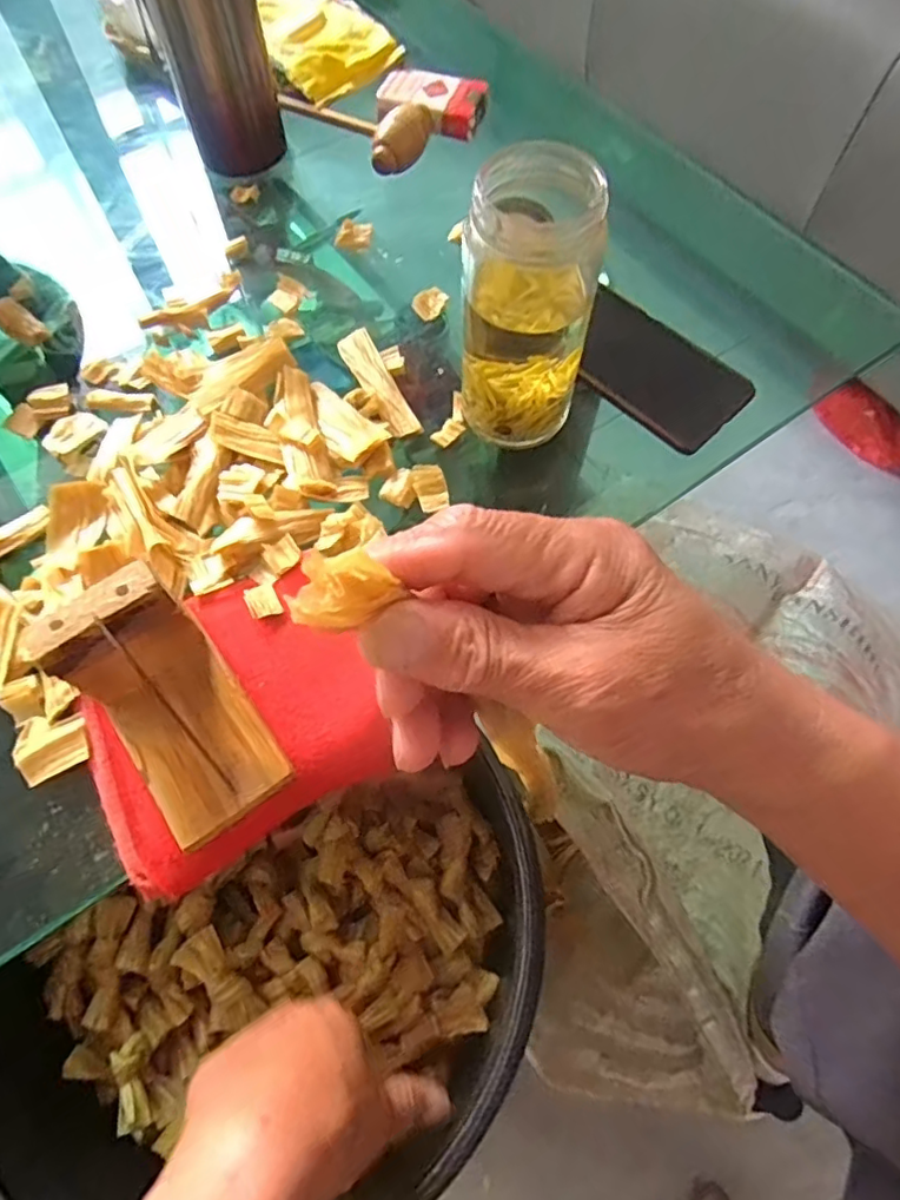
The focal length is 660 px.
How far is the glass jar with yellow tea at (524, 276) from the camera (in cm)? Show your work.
Opposite edges: (536, 140), (532, 448)
Real size ~ 17.0 cm
Apparent size = sqrt((536 - 532)**2 + (448 - 140)**2) = 308 px
Distance = focal length * real size / apparent size = 660 * 17.0 / 308 = 36.4 cm
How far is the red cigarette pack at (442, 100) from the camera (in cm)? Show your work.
Opposite edges: (376, 92), (486, 111)
Real size ~ 9.4 cm
Apparent size = sqrt((486 - 376)**2 + (111 - 92)**2) = 112 px
Distance = focal length * real size / apparent size = 660 * 9.4 / 112 = 55.4 cm
